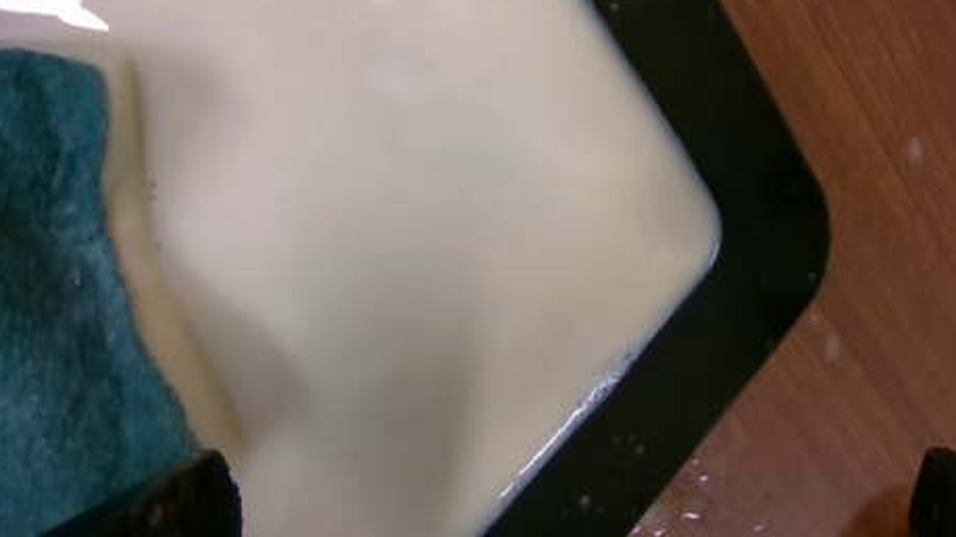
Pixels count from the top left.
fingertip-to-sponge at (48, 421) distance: 10.4 cm
